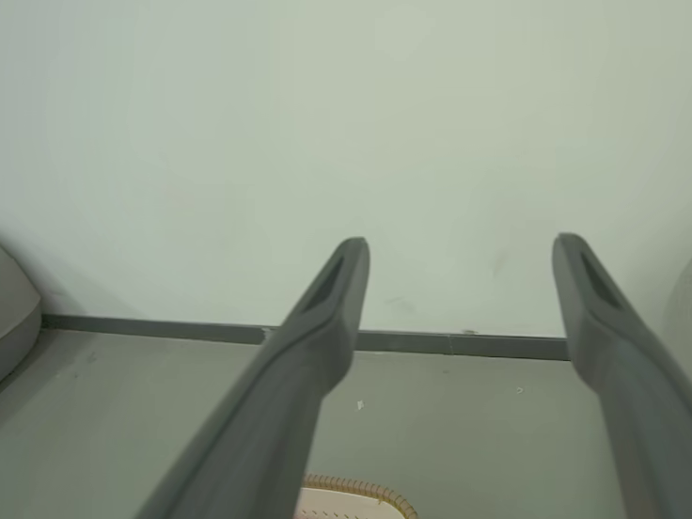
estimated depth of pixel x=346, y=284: 10 centimetres
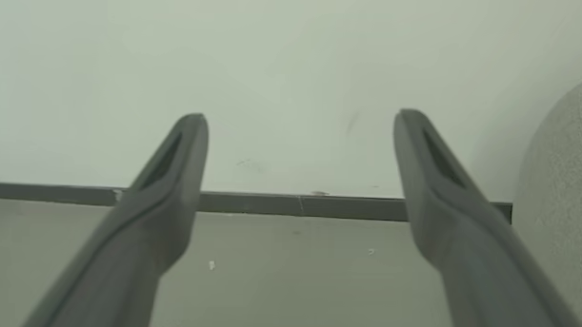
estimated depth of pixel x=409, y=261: 69 centimetres
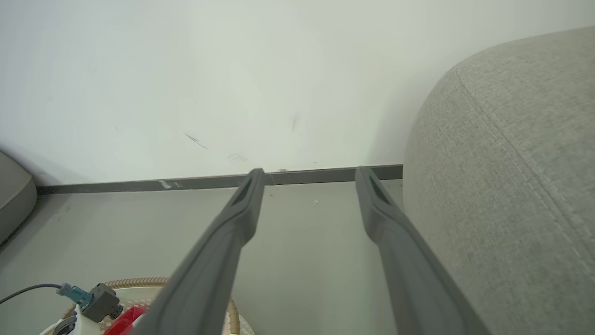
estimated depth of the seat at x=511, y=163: 14 centimetres
